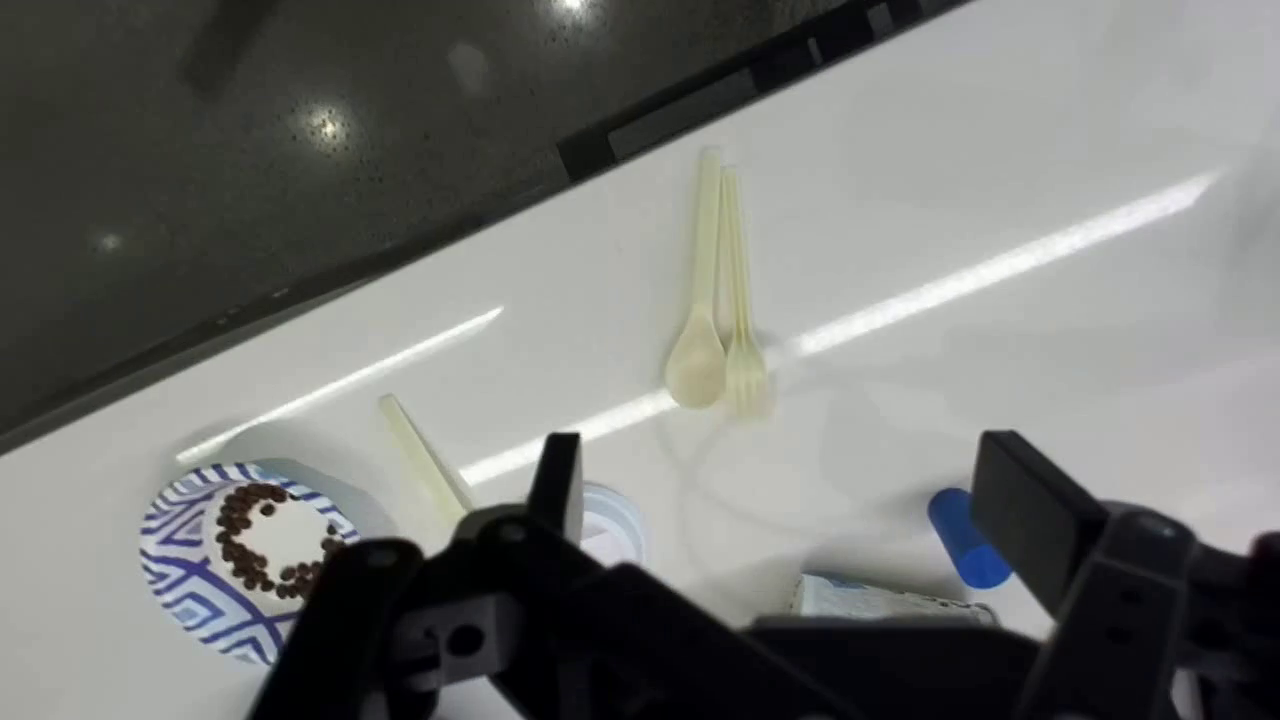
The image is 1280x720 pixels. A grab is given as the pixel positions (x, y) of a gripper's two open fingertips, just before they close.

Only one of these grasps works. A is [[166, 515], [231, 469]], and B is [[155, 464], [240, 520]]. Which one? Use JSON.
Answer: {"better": "B", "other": "finger_hits_object"}

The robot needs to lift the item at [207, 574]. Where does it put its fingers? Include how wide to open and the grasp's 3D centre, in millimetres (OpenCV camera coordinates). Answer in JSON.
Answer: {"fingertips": [[164, 475], [229, 514]], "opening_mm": 47, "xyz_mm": [-293, 85, 480]}

